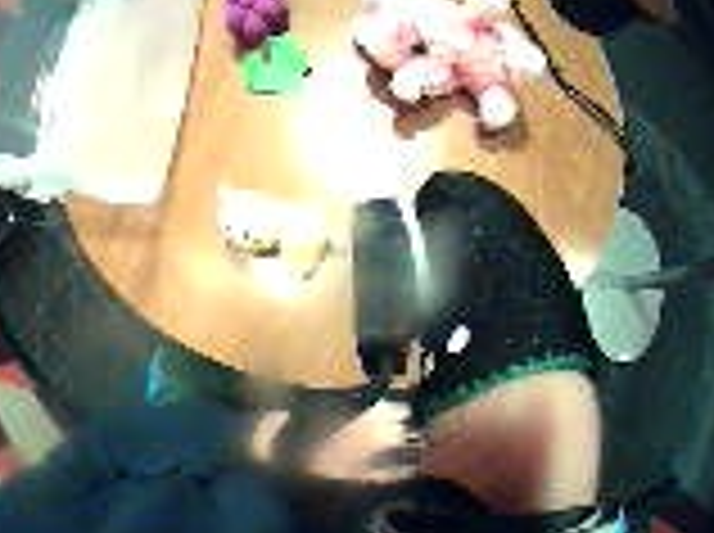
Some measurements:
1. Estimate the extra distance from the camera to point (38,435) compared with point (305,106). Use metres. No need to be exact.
0.65 metres
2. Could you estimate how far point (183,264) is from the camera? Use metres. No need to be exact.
0.34 metres
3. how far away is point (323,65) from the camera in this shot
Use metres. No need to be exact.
0.36 metres
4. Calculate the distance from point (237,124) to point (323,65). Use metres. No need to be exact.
0.11 metres
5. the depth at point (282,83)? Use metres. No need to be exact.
0.35 metres
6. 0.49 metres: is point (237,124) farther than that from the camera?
nope
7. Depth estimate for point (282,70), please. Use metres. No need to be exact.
0.35 metres
